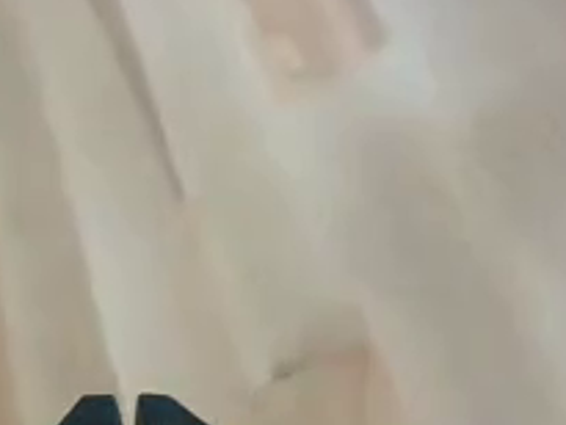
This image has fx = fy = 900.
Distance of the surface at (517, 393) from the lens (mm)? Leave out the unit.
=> 261
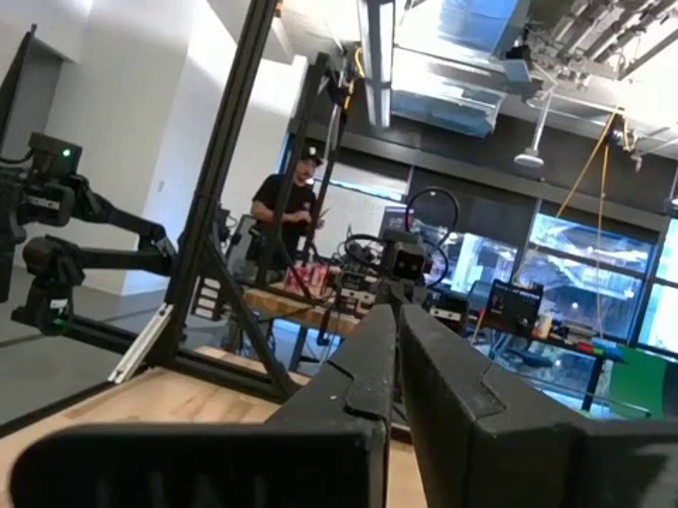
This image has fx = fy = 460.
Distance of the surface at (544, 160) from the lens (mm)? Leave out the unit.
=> 4364
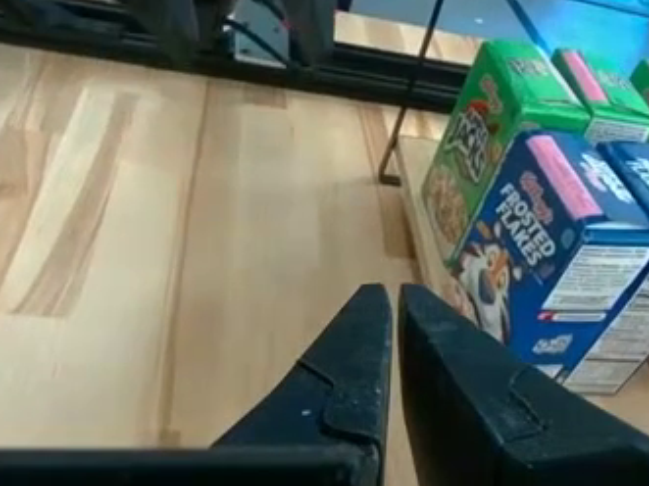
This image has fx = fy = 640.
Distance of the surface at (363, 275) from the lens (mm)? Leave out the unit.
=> 444
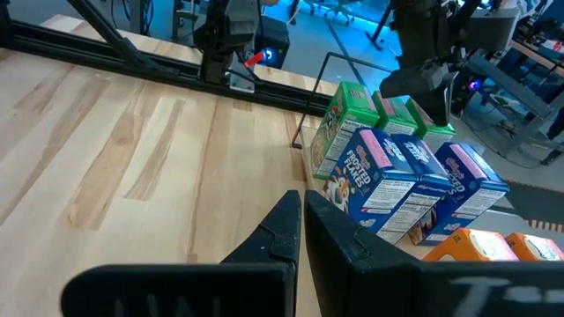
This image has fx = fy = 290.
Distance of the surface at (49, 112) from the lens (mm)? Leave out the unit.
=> 417
